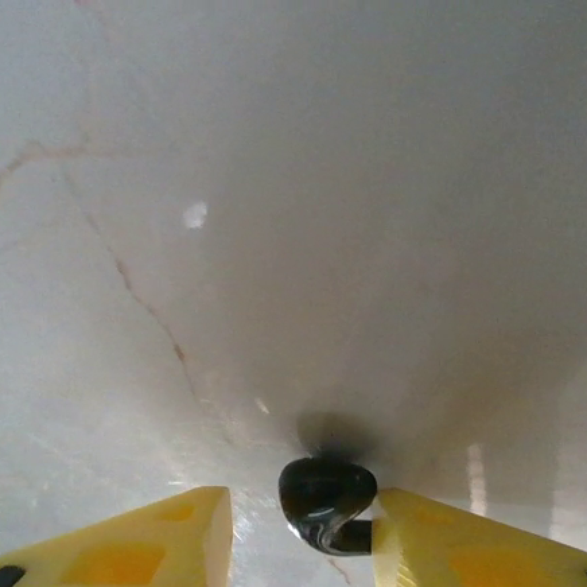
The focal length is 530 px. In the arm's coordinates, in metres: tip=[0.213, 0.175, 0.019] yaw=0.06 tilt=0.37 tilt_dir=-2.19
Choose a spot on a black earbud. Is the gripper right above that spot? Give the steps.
Black earbud: pixel (329, 497)
Where the gripper would land: (302, 512)
Error right in the picture ~ 0.005 m
Error up in the picture ~ 0.013 m
Picture right, in the arm's axes = (cos(yaw), sin(yaw)) = (cos(0.06), sin(0.06)) = (0.998, 0.060)
Picture up, in the arm's axes = (-sin(yaw), cos(yaw)) = (-0.060, 0.998)
Move = error right * picture right + error up * picture up = 0.005 * (0.998, 0.060) + 0.013 * (-0.060, 0.998) = (0.004, 0.013) m
New position = tip + move = (0.213, 0.175) + (0.004, 0.013) = (0.217, 0.188) m
Length of the move = sqrt(0.004**2 + 0.013**2) = 0.014 m
Lined up (within 0.02 m)? 0.014 < 0.02, so yes
